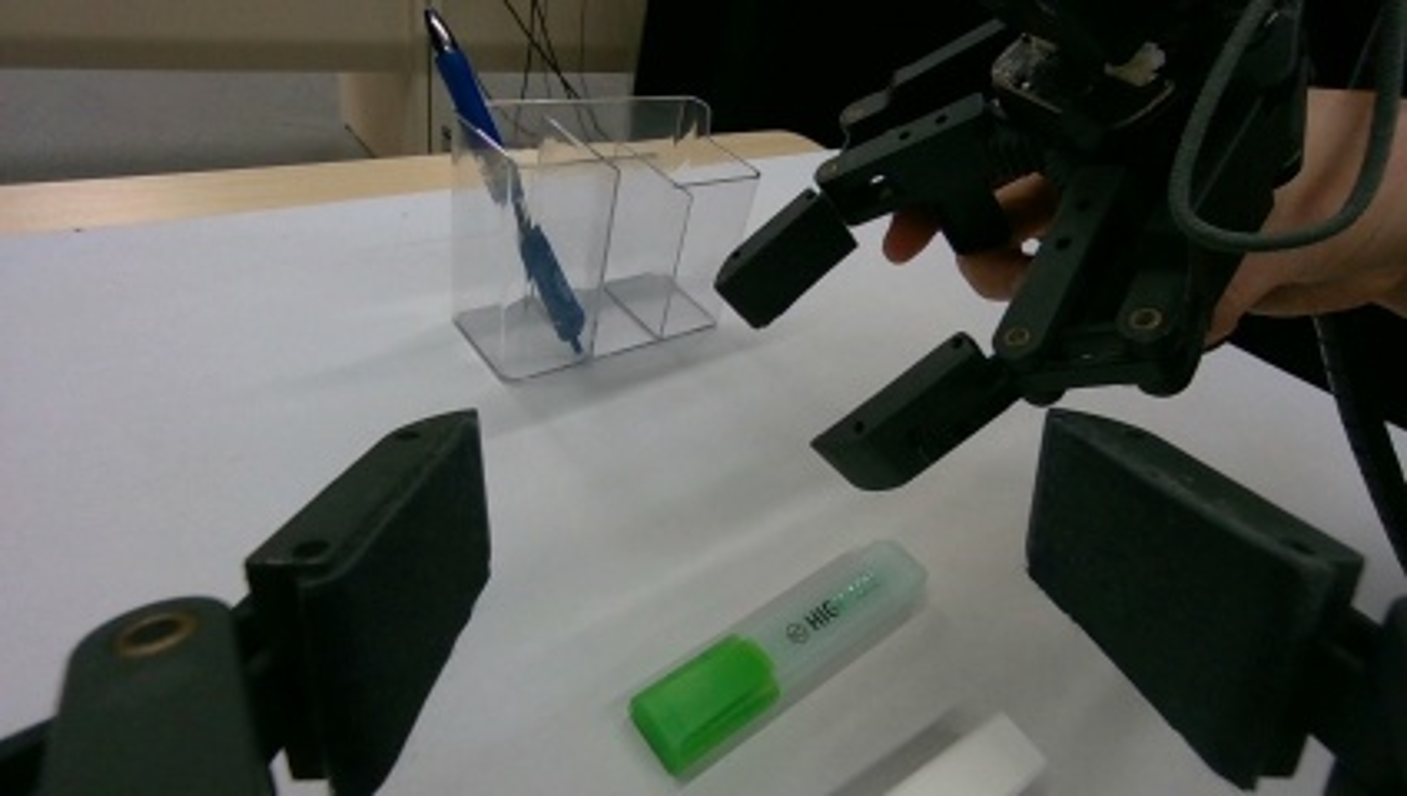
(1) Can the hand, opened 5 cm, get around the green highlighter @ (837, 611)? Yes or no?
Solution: yes
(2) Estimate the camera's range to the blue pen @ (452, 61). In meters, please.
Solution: 0.275 m
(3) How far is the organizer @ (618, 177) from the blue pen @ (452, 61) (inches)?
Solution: 3.0 in
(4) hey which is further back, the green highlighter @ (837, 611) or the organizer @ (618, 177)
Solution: the organizer
